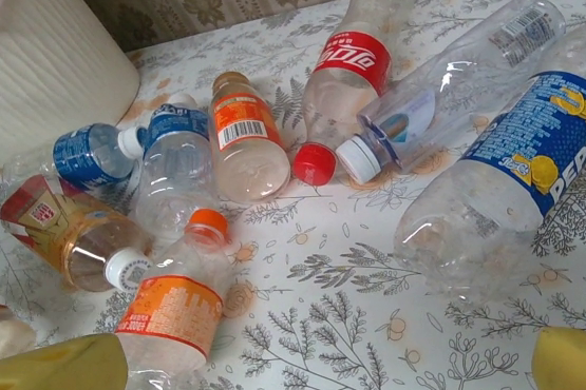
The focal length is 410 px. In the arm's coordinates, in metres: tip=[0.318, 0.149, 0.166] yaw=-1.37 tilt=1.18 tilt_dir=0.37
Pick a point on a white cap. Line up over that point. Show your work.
White cap: at (355, 154)
Where the gripper would land: below the image
Error right in the image: about -0.019 m
Error up in the image: about 0.171 m
Image right, in the arm's axes = (cos(yaw), sin(yaw)) = (cos(-1.37), sin(-1.37)) = (0.199, -0.980)
Image up, in the arm's axes = (-sin(yaw), cos(yaw)) = (0.980, 0.199)
Move = error right * image right + error up * image up = -0.019 * (0.199, -0.980) + 0.171 * (0.980, 0.199) = (0.164, 0.053) m
Goal = tip + move = (0.318, 0.149) + (0.164, 0.053) = (0.482, 0.202) m
Distance to move = sqrt(0.164^2 + 0.053^2) = 0.172 m
Lined up to begin with (within 0.02 m)? 0.172 >= 0.02, so no
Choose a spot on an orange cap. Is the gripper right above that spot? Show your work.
Orange cap: at (207, 217)
Where the gripper would land: below the image
Error right in the image: about -0.144 m
Error up in the image: about 0.161 m
Image right, in the arm's axes = (cos(yaw), sin(yaw)) = (cos(-1.37), sin(-1.37)) = (0.199, -0.980)
Image up, in the arm's axes = (-sin(yaw), cos(yaw)) = (0.980, 0.199)
Move = error right * image right + error up * image up = -0.144 * (0.199, -0.980) + 0.161 * (0.980, 0.199) = (0.129, 0.173) m
Goal = tip + move = (0.318, 0.149) + (0.129, 0.173) = (0.447, 0.322) m
Distance to move = sqrt(0.129^2 + 0.173^2) = 0.216 m
Lined up (within 0.02 m)? 0.216 >= 0.02, so no
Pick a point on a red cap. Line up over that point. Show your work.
Red cap: at (315, 161)
Where the gripper would land: below the image
Error right in the image: about -0.048 m
Error up in the image: about 0.174 m
Image right, in the arm's axes = (cos(yaw), sin(yaw)) = (cos(-1.37), sin(-1.37)) = (0.199, -0.980)
Image up, in the arm's axes = (-sin(yaw), cos(yaw)) = (0.980, 0.199)
Move = error right * image right + error up * image up = -0.048 * (0.199, -0.980) + 0.174 * (0.980, 0.199) = (0.161, 0.082) m
Goal = tip + move = (0.318, 0.149) + (0.161, 0.082) = (0.479, 0.231) m
Distance to move = sqrt(0.161^2 + 0.082^2) = 0.181 m
Lined up to begin with (within 0.02 m)? 0.181 >= 0.02, so no
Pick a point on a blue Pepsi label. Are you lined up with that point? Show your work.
Blue Pepsi label: at (543, 141)
Where the gripper would land: below the image
Error right in the image: about 0.087 m
Error up in the image: about 0.125 m
Image right, in the arm's axes = (cos(yaw), sin(yaw)) = (cos(-1.37), sin(-1.37)) = (0.199, -0.980)
Image up, in the arm's axes = (-sin(yaw), cos(yaw)) = (0.980, 0.199)
Move = error right * image right + error up * image up = 0.087 * (0.199, -0.980) + 0.125 * (0.980, 0.199) = (0.140, -0.060) m
Goal = tip + move = (0.318, 0.149) + (0.140, -0.060) = (0.458, 0.089) m
Distance to move = sqrt(0.140^2 + (-0.060)^2) = 0.152 m
Lined up (within 0.02 m)? 0.152 >= 0.02, so no
